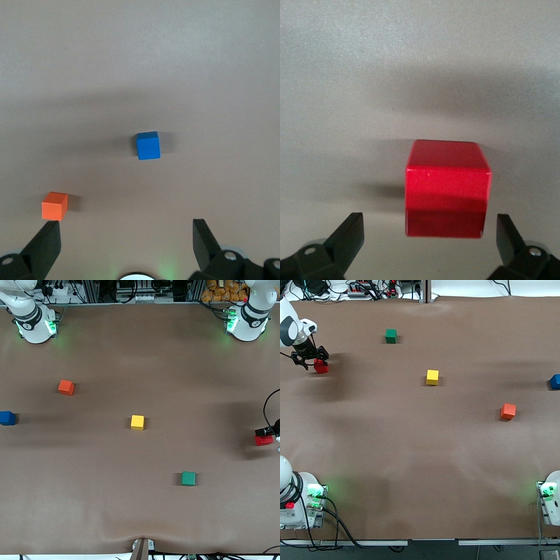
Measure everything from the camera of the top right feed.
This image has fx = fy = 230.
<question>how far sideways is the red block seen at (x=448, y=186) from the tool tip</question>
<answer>right by 13 millimeters</answer>
